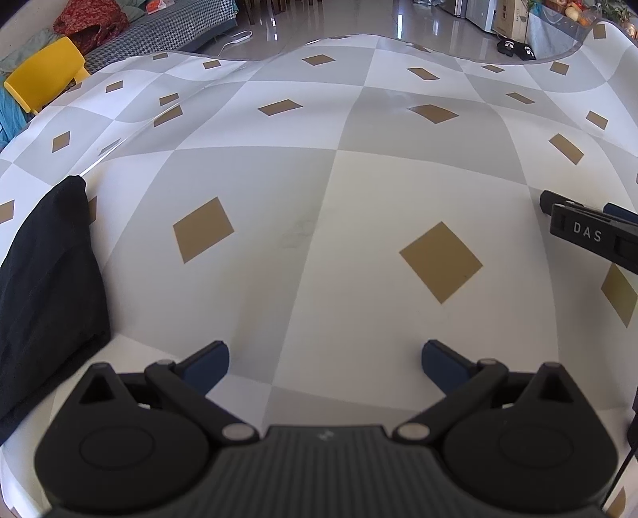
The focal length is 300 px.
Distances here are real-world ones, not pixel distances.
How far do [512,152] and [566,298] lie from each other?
15.8 cm

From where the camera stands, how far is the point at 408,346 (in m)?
0.157

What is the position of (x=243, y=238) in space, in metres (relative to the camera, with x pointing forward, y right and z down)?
(0.201, -0.057, -0.025)

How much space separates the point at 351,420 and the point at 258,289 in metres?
0.096

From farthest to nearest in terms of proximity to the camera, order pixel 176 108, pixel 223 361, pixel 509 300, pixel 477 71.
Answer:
1. pixel 477 71
2. pixel 176 108
3. pixel 509 300
4. pixel 223 361

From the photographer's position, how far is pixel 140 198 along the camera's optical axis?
237 millimetres

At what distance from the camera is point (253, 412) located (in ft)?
0.474

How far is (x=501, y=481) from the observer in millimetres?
39

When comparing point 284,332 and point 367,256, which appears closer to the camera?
point 284,332

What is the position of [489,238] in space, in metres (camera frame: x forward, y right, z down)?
(0.188, 0.117, -0.025)

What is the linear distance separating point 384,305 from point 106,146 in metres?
0.555

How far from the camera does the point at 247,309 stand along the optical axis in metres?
0.175

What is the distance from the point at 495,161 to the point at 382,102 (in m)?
0.147

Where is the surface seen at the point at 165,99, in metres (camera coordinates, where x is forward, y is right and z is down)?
(0.497, -0.349, -0.383)

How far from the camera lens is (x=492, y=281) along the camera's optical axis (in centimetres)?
17.2

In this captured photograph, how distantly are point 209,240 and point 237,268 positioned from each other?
0.118 feet

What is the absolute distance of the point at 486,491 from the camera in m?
0.038

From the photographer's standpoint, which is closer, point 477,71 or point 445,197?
point 445,197

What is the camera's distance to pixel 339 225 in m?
0.201

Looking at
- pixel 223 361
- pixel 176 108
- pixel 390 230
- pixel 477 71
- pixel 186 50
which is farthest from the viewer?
pixel 186 50

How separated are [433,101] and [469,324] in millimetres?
287

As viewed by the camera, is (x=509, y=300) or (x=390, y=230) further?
(x=390, y=230)

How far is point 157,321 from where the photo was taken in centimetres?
17.5
